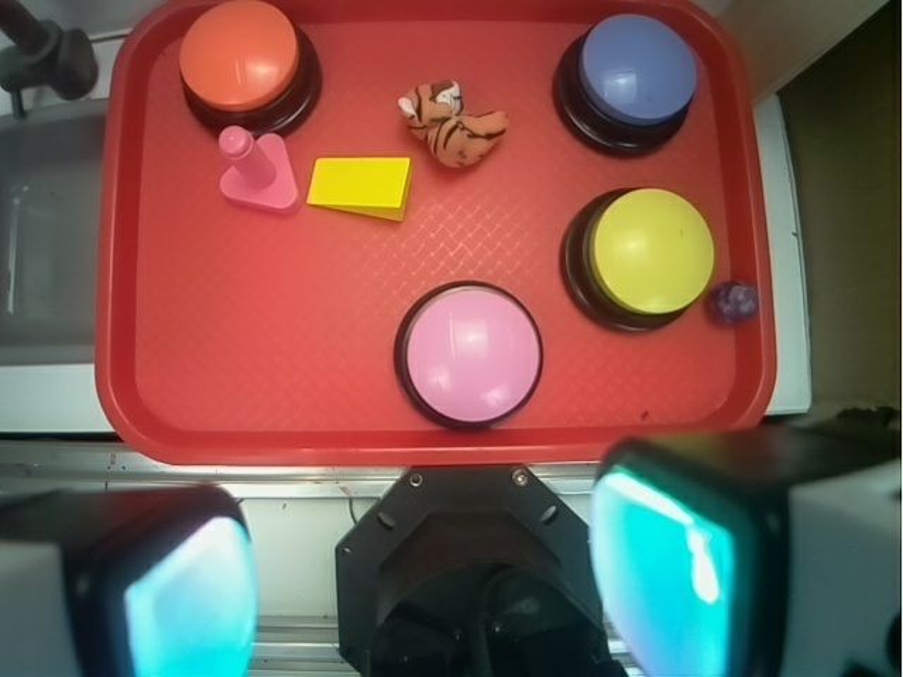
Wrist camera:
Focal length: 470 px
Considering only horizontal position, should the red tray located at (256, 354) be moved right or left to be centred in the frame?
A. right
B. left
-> A
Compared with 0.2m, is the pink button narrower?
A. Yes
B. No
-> A
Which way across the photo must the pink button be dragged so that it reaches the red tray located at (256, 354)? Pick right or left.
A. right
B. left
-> B
